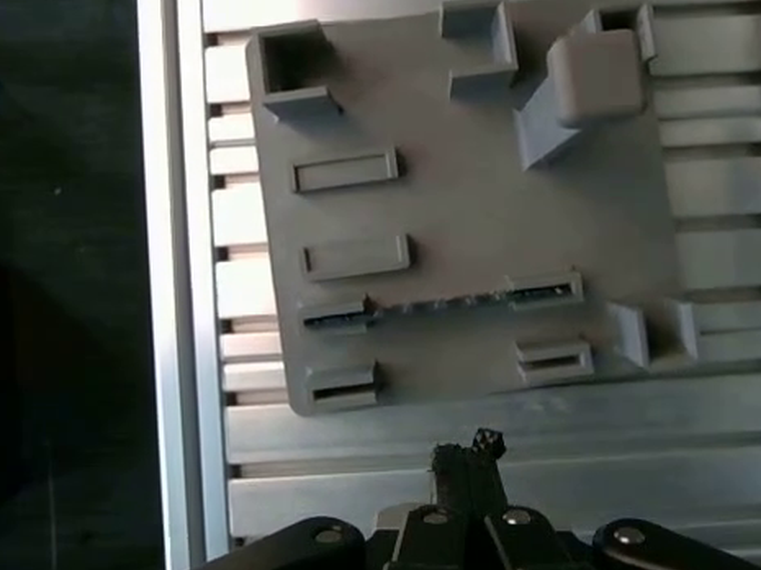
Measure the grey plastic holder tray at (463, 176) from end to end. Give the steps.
Actual size: about 21.4 cm
Endpoints: (268, 222), (662, 174)
Size in the image = sqrt((662 - 268)^2 + (222 - 174)^2) = 397 px
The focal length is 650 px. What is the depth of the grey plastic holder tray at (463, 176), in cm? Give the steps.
Depth = focal length * actual size / size in the image = 650 * 21.4 / 397 = 35.0 cm
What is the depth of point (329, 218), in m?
0.348
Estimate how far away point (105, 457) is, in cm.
117.3
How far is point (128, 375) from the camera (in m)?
1.176
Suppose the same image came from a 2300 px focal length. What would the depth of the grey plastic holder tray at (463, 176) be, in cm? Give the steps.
Depth = focal length * actual size / size in the image = 2300 * 21.4 / 397 = 124.0 cm
